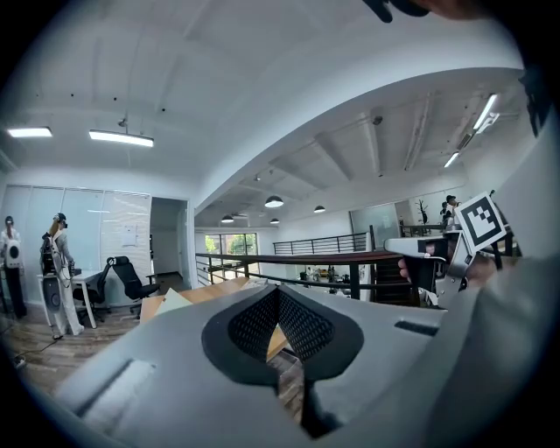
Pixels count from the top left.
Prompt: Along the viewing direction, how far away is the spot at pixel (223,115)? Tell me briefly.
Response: From the viewpoint of this photo, the spot at pixel (223,115) is 211.6cm away.

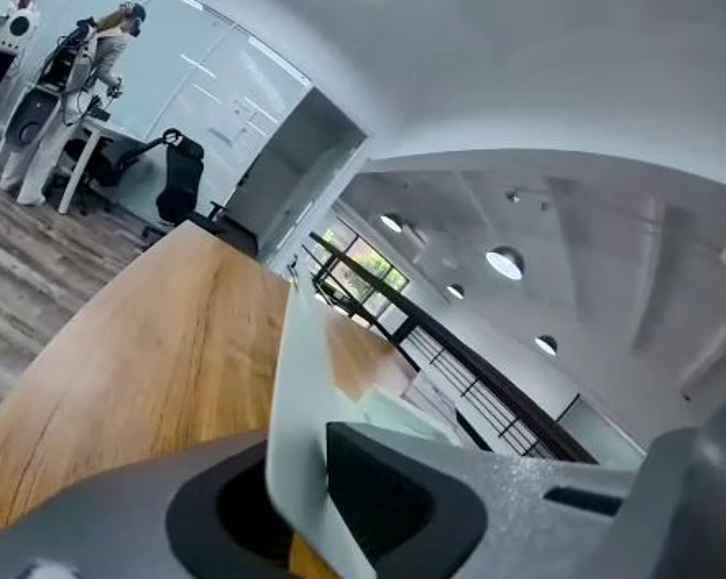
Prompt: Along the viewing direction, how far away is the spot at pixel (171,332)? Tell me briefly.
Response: From the viewpoint of this photo, the spot at pixel (171,332) is 23.5cm away.

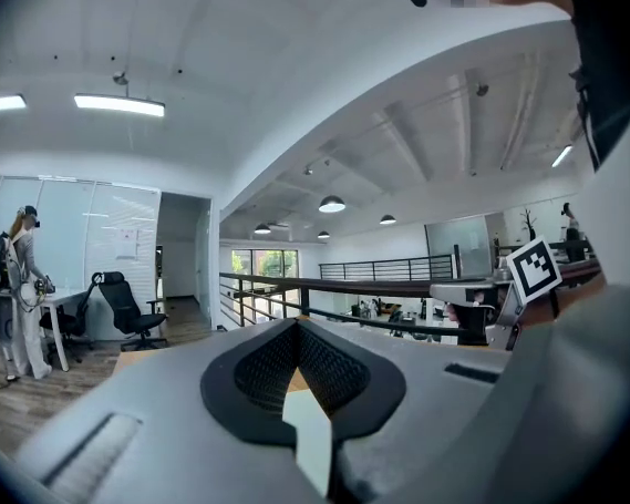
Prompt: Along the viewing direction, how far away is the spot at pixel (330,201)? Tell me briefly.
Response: From the viewpoint of this photo, the spot at pixel (330,201) is 298.4cm away.

